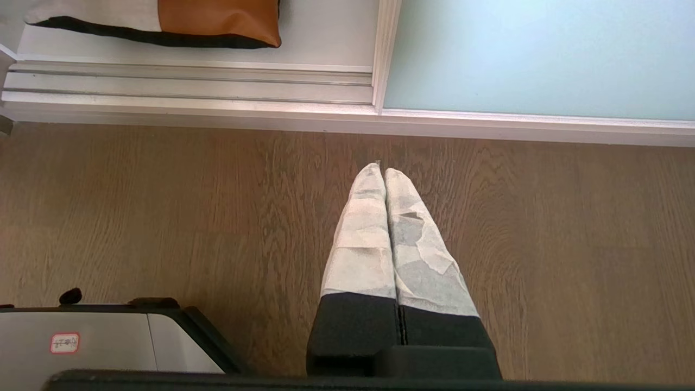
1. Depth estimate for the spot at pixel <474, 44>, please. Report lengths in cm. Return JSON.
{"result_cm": 49.0}
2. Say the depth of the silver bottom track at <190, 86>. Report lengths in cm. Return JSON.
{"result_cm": 71.0}
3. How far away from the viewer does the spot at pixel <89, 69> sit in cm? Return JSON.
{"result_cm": 71.9}
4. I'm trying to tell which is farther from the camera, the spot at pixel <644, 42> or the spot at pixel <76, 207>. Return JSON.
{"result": "spot at pixel <76, 207>"}
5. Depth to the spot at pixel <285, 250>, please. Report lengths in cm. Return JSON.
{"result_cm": 70.6}
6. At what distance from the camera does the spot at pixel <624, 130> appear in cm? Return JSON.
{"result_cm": 71.3}
